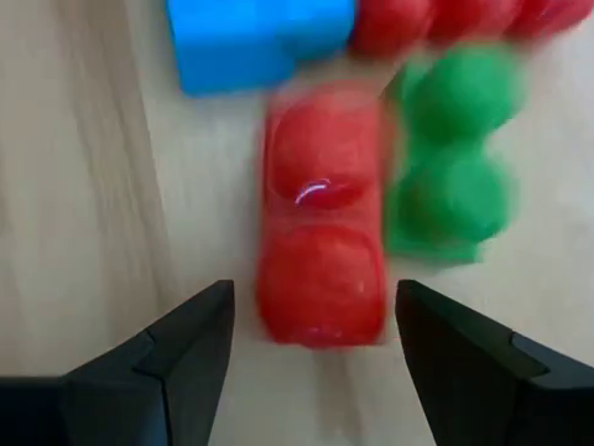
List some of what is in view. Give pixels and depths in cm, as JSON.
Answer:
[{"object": "small green two-stud brick", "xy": [448, 162], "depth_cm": 10.8}, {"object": "small red two-stud brick", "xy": [323, 211], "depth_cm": 10.7}]

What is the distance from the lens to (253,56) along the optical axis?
0.388 ft

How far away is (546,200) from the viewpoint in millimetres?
151

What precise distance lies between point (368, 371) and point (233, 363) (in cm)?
4.3

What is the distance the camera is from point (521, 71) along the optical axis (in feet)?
0.525

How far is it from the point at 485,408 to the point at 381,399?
0.213 feet

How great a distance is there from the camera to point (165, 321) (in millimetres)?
77

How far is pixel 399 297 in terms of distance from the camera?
10.2cm

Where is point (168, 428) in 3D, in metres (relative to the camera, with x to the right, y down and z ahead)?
(-0.020, 0.032, 0.061)

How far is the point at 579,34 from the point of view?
6.62 inches

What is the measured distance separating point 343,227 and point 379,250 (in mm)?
12

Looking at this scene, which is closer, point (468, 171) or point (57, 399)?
point (57, 399)

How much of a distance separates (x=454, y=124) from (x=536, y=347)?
0.227ft

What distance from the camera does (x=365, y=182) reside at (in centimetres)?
10.6

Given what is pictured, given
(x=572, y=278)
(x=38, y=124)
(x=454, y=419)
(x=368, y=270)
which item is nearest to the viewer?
(x=454, y=419)

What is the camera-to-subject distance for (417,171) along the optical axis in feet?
0.389

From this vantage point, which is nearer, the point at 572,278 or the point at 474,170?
the point at 474,170

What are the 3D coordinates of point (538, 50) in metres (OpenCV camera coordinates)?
(0.096, -0.069, 0.163)
